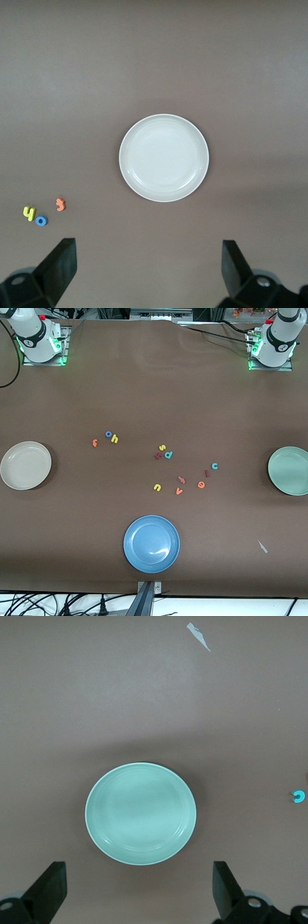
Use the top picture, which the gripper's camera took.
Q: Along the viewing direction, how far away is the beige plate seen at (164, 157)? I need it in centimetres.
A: 56.9
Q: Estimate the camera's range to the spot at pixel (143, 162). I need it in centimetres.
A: 57.4
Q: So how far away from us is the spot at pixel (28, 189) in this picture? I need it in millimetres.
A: 609
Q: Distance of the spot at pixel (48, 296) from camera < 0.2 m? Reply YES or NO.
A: YES.
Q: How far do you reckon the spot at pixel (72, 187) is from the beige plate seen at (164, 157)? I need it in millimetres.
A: 231
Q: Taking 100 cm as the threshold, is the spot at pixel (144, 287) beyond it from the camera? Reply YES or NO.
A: NO.
